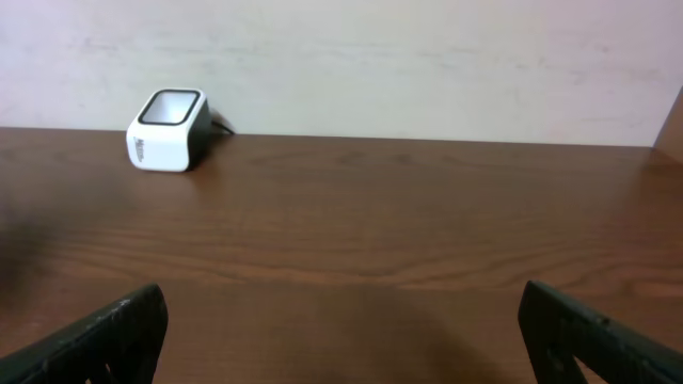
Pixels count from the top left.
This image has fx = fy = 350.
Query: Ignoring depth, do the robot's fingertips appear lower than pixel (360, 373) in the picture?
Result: no
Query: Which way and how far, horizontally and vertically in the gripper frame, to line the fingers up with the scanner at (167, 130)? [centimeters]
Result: 23.2 cm left, 4.7 cm down
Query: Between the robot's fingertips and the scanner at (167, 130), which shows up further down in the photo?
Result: the robot's fingertips
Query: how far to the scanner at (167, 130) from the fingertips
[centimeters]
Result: 44.8 cm
